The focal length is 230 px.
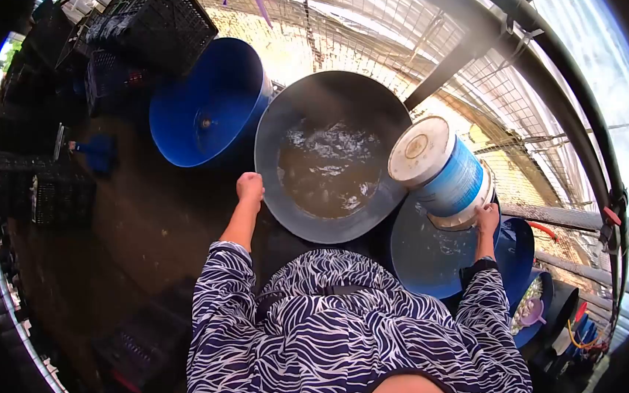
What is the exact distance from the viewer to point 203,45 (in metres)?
0.735

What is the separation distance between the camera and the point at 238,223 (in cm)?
41.5

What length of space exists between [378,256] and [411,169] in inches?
13.50

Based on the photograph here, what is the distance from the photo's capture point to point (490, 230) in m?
0.427

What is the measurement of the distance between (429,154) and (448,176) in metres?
0.075

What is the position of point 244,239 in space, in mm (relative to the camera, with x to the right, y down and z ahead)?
(-130, 81, 401)

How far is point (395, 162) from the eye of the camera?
24.75 inches

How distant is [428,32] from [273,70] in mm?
960

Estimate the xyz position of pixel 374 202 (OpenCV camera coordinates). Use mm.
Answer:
(289, 31, 1064)

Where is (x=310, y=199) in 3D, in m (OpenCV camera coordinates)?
(-0.020, 0.014, 1.112)

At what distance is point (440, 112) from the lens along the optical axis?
1.693m

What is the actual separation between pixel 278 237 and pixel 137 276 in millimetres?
1325

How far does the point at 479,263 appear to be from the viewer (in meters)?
0.385

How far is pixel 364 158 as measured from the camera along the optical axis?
1.087m

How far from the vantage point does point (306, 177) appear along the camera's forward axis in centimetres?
109.5

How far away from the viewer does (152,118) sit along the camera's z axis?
2.577ft

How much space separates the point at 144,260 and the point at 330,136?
1.425 meters
